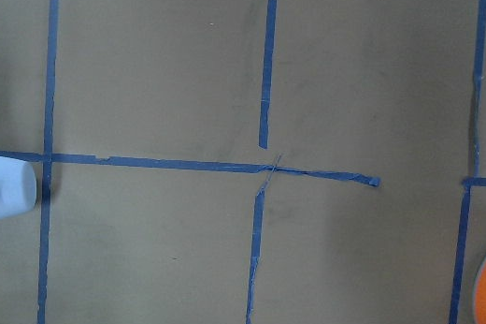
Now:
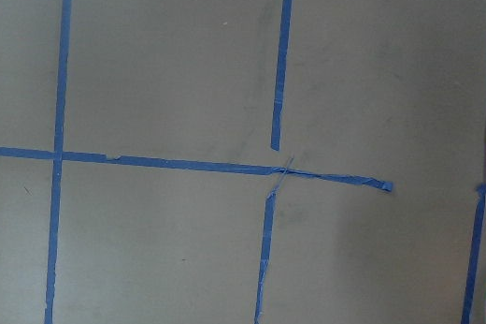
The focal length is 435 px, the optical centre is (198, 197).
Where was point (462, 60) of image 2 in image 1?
[445, 56]
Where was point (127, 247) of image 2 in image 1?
[118, 247]
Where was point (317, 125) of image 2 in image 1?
[304, 123]
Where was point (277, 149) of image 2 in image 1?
[265, 147]
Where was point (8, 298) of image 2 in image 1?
[0, 300]
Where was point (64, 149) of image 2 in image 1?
[54, 151]
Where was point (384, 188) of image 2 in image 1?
[371, 184]
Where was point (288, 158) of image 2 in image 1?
[276, 156]
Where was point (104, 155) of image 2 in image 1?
[93, 156]
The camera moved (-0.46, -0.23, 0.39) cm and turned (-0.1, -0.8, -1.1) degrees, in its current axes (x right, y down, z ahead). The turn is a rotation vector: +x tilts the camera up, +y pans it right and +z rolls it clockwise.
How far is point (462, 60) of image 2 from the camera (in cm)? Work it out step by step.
In image 1: (445, 56)
Lens distortion: small
Corrected for the turn = (445, 56) rotated by (0.1, 0.8, 1.1) degrees = (456, 59)
Shift in x = 456 - 462 = -6 px, too small to triangulate
Depth by eye ≈ 47.7 cm
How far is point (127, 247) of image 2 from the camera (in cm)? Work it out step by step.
In image 1: (118, 247)
Lens distortion: small
Corrected for the turn = (118, 247) rotated by (0.1, 0.8, 1.1) degrees = (123, 245)
Shift in x = 123 - 127 = -4 px, too small to triangulate
Depth by eye ≈ 49.9 cm
